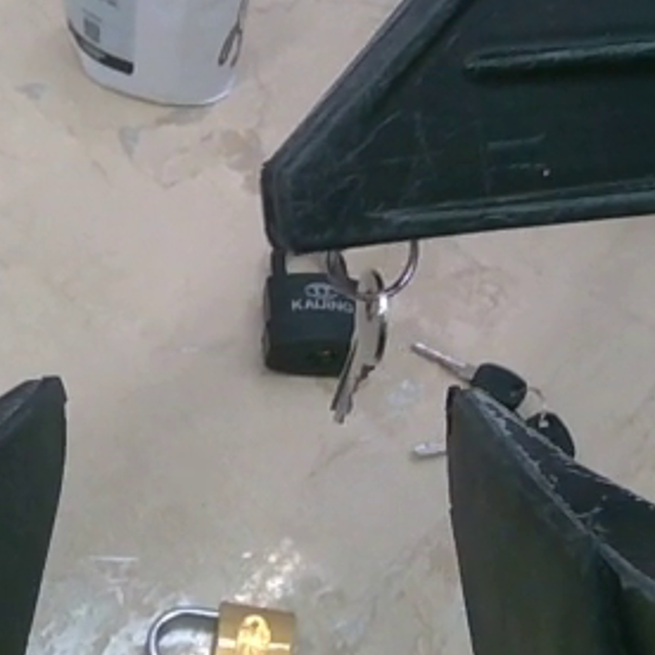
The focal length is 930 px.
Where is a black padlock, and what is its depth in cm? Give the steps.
Pixel: (307, 316)
Endpoints: (308, 274), (308, 376)
Apparent size = 376 - 274 = 102 px
Real size: about 5.2 cm
Depth = focal length * real size / apparent size = 930 * 5.2 / 102 = 47.4 cm
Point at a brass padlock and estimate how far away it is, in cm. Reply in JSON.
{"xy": [255, 637], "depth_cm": 36.6}
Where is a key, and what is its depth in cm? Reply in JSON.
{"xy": [513, 385], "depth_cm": 48.1}
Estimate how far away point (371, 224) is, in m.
0.13
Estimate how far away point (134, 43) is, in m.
0.55
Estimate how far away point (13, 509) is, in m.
0.12
